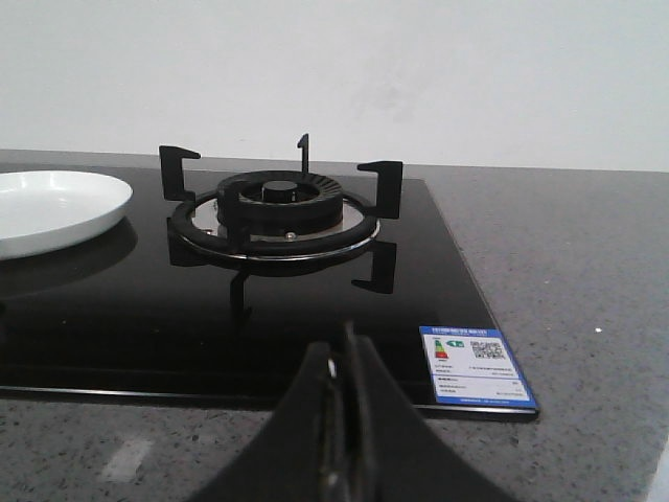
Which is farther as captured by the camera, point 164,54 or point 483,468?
point 164,54

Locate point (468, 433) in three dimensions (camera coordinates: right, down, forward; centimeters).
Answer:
(6.1, 8.6, 22.8)

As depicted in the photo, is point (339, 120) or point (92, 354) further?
point (339, 120)

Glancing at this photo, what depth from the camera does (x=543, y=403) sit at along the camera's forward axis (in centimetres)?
24.9

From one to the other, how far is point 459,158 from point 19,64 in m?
0.60

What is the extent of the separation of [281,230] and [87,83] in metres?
0.45

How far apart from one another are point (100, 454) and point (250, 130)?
0.55m

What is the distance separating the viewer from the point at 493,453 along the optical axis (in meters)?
0.22

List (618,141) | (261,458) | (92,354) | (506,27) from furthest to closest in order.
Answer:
(618,141), (506,27), (92,354), (261,458)

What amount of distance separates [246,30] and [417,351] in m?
0.53

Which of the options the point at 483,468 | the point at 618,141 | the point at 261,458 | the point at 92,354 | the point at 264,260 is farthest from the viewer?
the point at 618,141

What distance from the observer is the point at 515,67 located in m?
0.68

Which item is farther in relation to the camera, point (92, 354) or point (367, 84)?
point (367, 84)

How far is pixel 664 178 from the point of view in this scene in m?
0.67

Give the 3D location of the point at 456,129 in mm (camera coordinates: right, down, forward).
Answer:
(171, -150, 708)

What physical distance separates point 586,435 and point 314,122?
55.3cm

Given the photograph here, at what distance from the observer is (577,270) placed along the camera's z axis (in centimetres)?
39.5

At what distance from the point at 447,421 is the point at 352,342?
153 mm

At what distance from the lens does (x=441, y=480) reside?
0.06 metres

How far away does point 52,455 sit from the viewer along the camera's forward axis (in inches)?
8.30

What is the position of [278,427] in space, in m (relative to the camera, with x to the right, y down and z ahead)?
(-0.008, 0.027, 0.074)

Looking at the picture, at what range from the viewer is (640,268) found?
404mm

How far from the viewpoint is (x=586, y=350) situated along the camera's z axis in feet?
0.96
